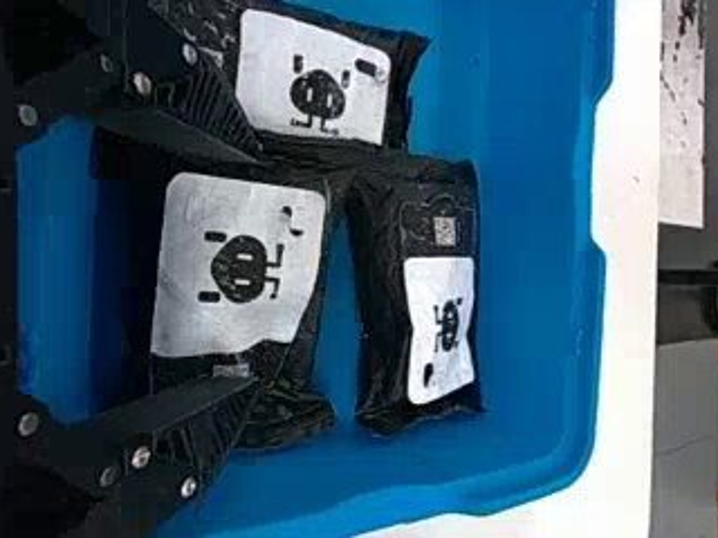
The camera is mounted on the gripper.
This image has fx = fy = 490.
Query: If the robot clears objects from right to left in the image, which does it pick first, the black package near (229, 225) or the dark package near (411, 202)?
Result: the dark package
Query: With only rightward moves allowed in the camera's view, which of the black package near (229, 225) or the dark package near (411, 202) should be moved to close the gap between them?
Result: the black package
